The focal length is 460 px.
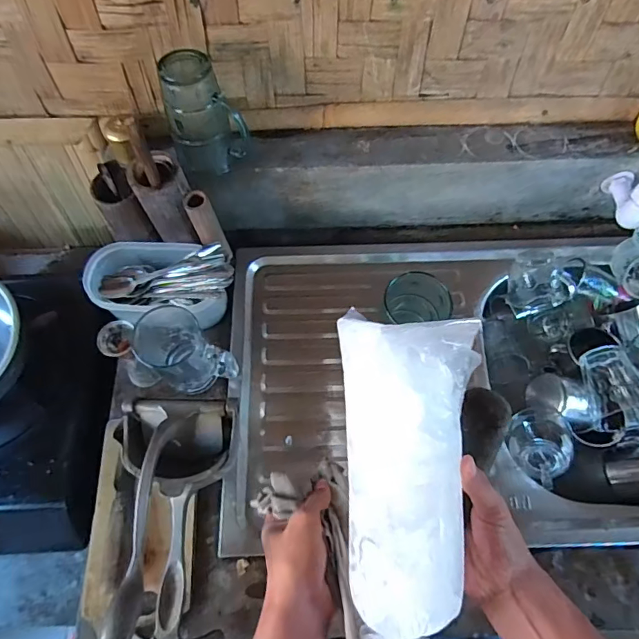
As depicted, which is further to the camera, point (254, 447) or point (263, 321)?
point (263, 321)

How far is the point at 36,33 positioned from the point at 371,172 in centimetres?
41.0

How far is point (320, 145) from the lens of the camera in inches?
24.23

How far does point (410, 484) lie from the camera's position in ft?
1.12

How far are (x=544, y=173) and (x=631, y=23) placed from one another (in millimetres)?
179

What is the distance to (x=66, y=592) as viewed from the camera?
60.5cm

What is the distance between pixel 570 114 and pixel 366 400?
0.51 m

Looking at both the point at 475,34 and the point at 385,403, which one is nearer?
the point at 385,403

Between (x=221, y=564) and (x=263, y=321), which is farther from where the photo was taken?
(x=263, y=321)

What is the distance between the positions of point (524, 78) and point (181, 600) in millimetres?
721

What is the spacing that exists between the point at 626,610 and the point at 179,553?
0.47 meters

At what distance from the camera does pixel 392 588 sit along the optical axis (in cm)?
34.1

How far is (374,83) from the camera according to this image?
590mm

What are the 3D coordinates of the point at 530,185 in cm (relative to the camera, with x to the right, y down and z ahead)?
(28.7, -18.2, 63.3)

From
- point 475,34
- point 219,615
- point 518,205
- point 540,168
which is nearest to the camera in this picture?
point 219,615

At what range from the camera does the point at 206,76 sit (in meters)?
0.51

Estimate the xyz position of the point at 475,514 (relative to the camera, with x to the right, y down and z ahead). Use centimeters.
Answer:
(13.0, 16.3, 38.9)

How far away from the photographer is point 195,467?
476 mm

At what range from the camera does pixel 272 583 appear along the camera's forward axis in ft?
1.23

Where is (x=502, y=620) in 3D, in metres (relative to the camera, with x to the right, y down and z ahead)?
(0.149, 0.246, 0.379)

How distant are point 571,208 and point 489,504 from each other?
1.604 ft

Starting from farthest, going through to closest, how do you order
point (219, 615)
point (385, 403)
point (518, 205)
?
point (518, 205) → point (219, 615) → point (385, 403)

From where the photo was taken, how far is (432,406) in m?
0.35
